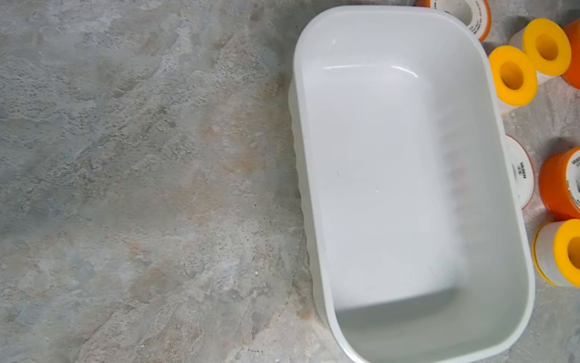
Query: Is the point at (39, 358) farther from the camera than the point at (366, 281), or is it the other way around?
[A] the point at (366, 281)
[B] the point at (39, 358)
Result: [A]
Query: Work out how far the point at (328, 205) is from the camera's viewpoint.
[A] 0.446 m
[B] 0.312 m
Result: [B]
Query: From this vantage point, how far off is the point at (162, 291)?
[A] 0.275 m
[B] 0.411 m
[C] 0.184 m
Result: [A]
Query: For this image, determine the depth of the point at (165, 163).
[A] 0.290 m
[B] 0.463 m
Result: [A]
